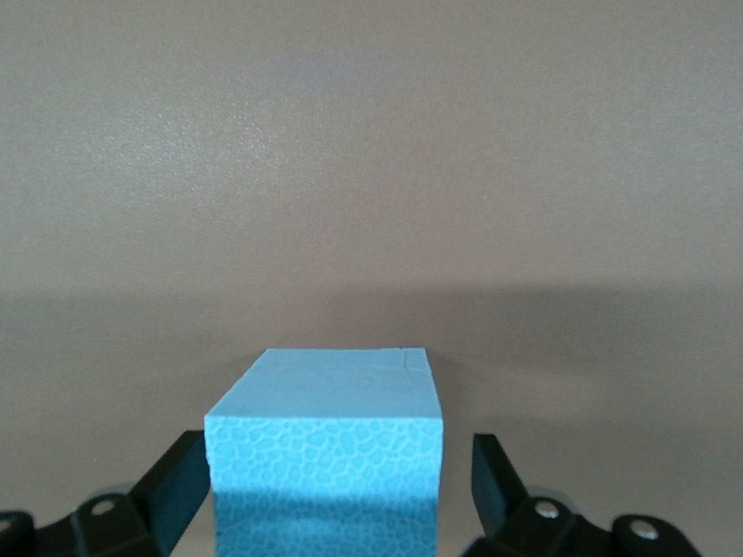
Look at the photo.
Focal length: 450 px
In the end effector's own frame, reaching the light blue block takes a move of 0.2 cm left, 2.5 cm up and 4.8 cm back.
